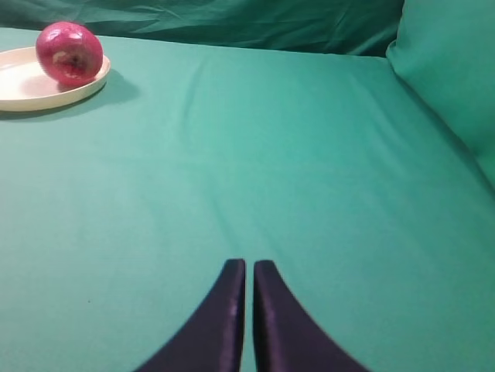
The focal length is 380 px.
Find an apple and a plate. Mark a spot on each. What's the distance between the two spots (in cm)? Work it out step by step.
Apple: at (69, 52), depth ≈ 46.2 cm
Plate: at (28, 89), depth ≈ 49.4 cm
Difference across the image ≈ 7.8 cm
Depth difference = 49.4 − 46.2 = 3.2 cm
Total distance = √(difference across the image² + depth difference²) = √(7.8² + 3.2²) = 8.4 cm
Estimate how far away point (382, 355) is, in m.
0.245
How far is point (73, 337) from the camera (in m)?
0.244
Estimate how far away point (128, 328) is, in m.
0.250
